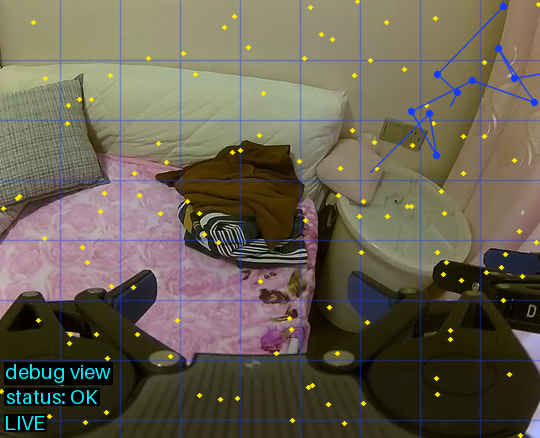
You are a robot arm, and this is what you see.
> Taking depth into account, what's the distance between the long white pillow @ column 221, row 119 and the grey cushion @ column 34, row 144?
approximately 0.571 meters
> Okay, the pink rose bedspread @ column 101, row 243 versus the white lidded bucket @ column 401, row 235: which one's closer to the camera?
the pink rose bedspread
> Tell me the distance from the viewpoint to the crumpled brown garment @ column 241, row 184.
approximately 0.740 meters
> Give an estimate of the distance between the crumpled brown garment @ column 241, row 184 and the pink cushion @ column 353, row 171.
approximately 0.347 meters
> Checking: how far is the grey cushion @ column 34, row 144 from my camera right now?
approximately 0.640 meters
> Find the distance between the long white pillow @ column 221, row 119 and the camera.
approximately 0.832 meters
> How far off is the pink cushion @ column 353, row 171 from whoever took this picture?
approximately 0.865 meters
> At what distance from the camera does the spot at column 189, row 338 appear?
approximately 0.534 meters
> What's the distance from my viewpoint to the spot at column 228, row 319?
approximately 0.577 meters
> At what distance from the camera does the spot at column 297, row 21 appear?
approximately 0.753 meters
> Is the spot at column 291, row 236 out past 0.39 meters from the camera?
yep
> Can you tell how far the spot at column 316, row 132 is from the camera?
approximately 0.841 meters
